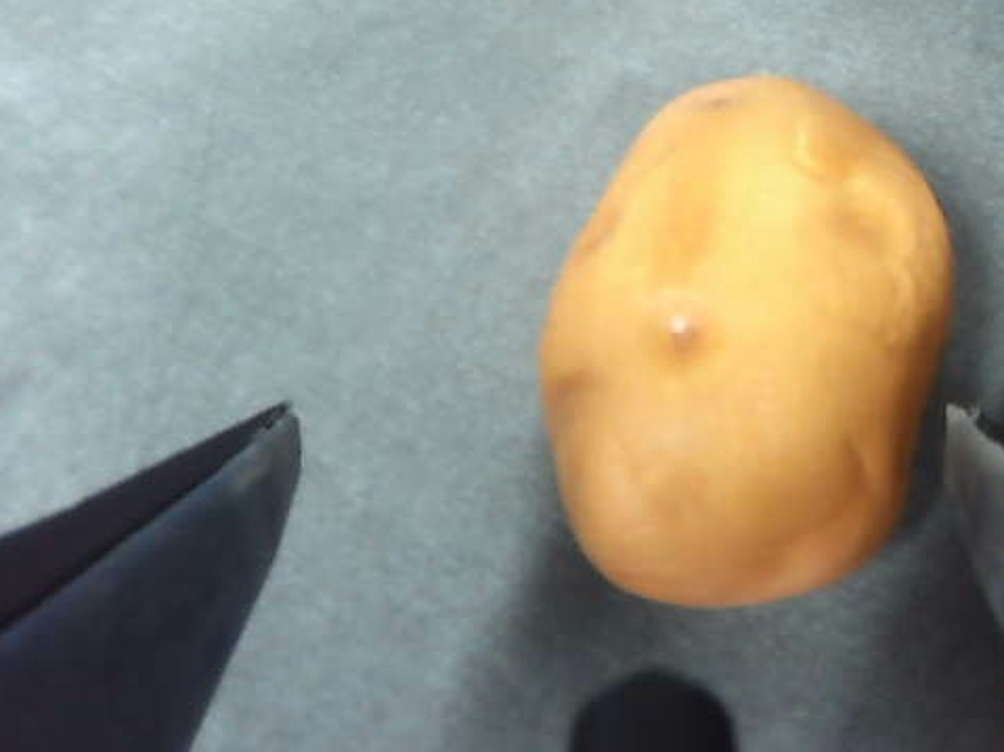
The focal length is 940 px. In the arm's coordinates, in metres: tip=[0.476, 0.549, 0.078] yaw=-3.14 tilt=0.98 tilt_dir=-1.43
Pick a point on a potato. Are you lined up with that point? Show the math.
Potato: pixel (749, 332)
Going straight down, the gripper lands at: (640, 428)
Offset right in the picture: about 0.016 m
Offset up in the picture: about 0.007 m
Picture right, in the arm's axes = (cos(yaw), sin(yaw)) = (cos(-3.14), sin(-3.14)) = (-1.000, -0.002)
Picture up, in the arm's axes = (-sin(yaw), cos(yaw)) = (0.002, -1.000)
Move = offset right * picture right + offset up * picture up = 0.016 * (-1.000, -0.002) + 0.007 * (0.002, -1.000) = (-0.016, -0.007) m
Target = tip + move = (0.476, 0.549) + (-0.016, -0.007) = (0.460, 0.542) m
Distance to move = sqrt((-0.016)^2 + (-0.007)^2) = 0.017 m
Lined up (within 0.02 m)? 0.017 < 0.02, so yes
